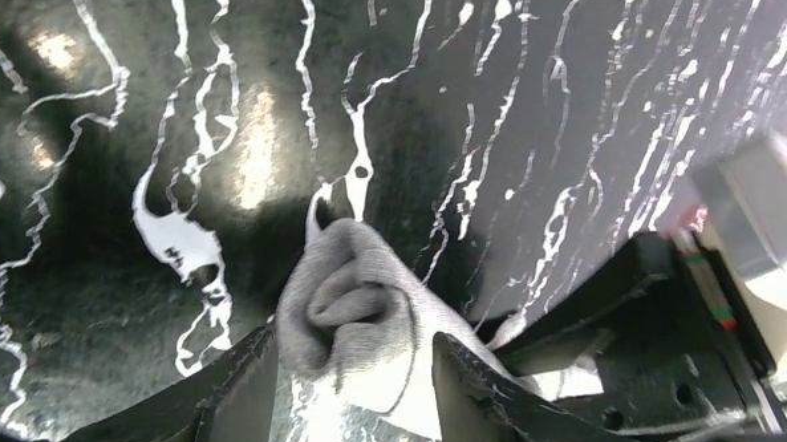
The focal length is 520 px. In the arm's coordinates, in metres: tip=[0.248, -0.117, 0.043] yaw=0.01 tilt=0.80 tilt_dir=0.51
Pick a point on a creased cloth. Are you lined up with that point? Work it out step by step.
Creased cloth: pixel (357, 320)
Going straight down, the gripper lands at: (297, 298)
Gap right in the image ~ 0.013 m
Gap up in the image ~ -0.006 m
Image right, in the arm's axes = (cos(yaw), sin(yaw)) = (cos(0.01), sin(0.01)) = (1.000, 0.010)
Image up, in the arm's axes = (-sin(yaw), cos(yaw)) = (-0.010, 1.000)
Move = gap right * image right + gap up * image up = 0.013 * (1.000, 0.010) + (-0.006) * (-0.010, 1.000) = (0.013, -0.006) m
New position = tip + move = (0.248, -0.117) + (0.013, -0.006) = (0.261, -0.123) m
Length of the move = sqrt(0.013**2 + (-0.006)**2) = 0.014 m
Lined up (within 0.02 m)? 0.014 < 0.02, so yes
